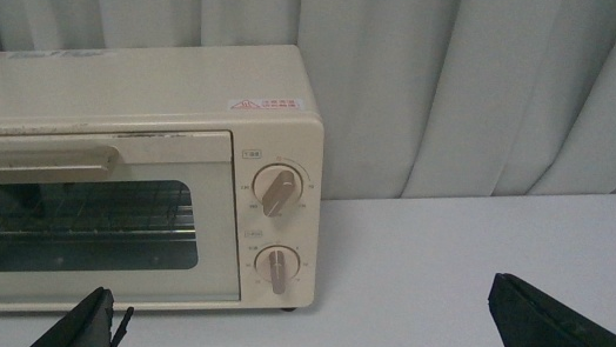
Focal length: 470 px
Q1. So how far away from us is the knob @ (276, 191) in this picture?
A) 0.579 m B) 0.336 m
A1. B)

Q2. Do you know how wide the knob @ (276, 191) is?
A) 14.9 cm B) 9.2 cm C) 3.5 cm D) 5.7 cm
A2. C)

